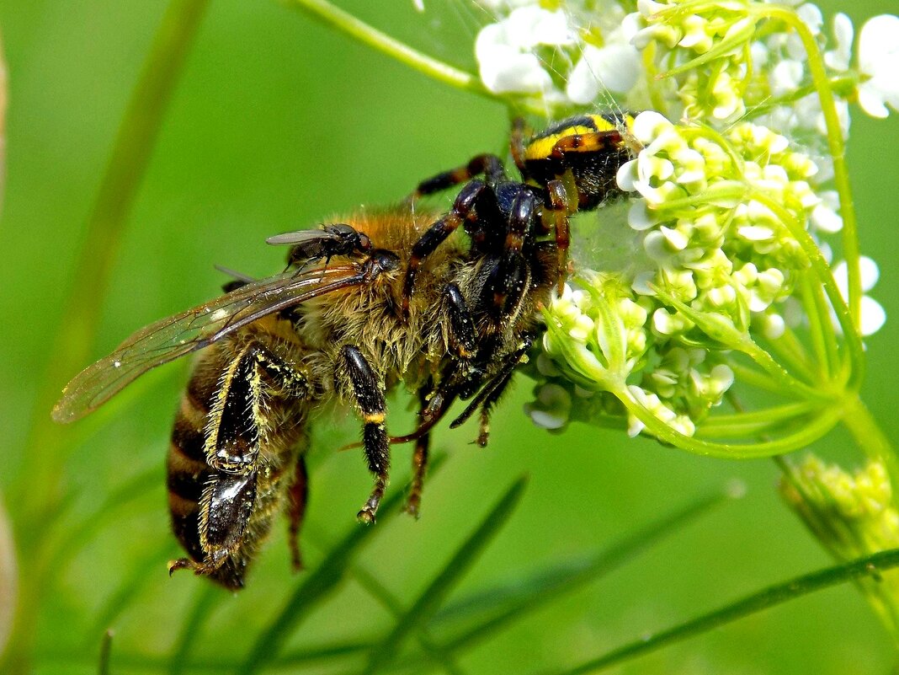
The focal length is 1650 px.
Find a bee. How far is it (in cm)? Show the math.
Position in the image: (359, 340)
Opposite edges: (170, 479), (624, 151)
Size in the image = sqrt((624 - 170)^2 + (479 - 151)^2) = 560 px
Actual size ≈ 1.6 cm
Depth = focal length * actual size / size in the image = 1650 * 1.6 / 560 = 4.7 cm
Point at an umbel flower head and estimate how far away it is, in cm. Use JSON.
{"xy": [694, 285], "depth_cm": 4.2}
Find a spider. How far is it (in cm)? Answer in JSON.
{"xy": [525, 202], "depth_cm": 4.5}
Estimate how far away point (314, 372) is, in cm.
4.9
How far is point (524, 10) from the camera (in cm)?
4.6
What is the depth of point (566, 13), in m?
0.046
